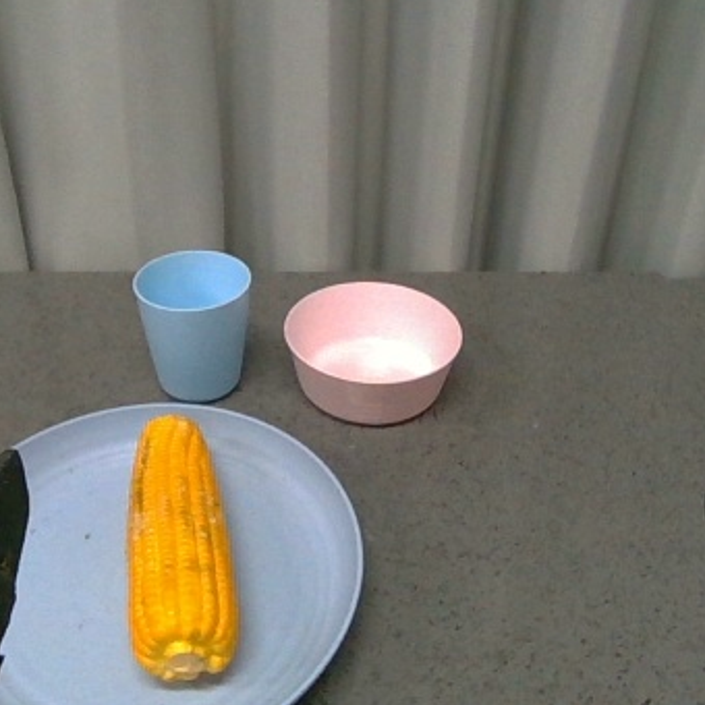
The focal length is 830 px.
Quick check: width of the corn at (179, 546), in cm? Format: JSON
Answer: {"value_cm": 5}
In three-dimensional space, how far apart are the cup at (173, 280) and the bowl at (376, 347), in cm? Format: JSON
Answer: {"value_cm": 16}
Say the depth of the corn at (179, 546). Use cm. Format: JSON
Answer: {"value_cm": 39}
